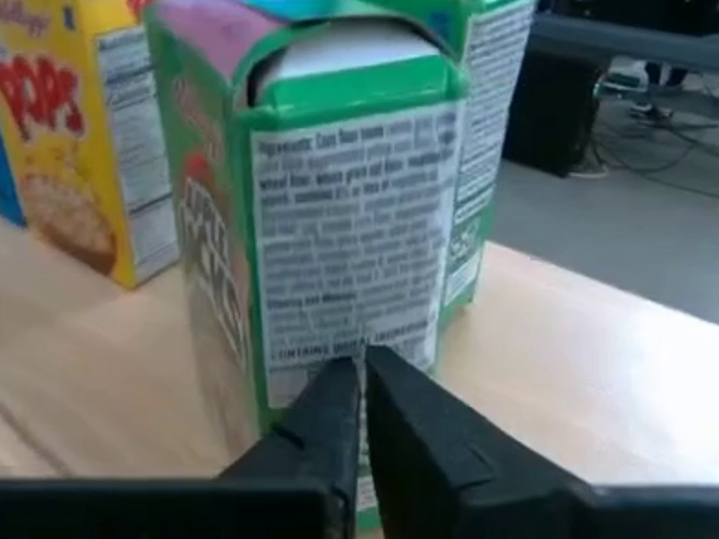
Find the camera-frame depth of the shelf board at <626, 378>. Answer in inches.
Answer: That's 8.4 in.
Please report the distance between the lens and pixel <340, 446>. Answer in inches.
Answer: Depth: 2.7 in.
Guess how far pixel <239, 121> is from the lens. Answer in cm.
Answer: Roughly 8.3 cm from the viewpoint.
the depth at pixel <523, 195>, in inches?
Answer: Its depth is about 97.9 in.
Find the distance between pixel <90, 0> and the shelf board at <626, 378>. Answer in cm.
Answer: It comes to 21.6 cm.
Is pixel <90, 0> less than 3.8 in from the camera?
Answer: no
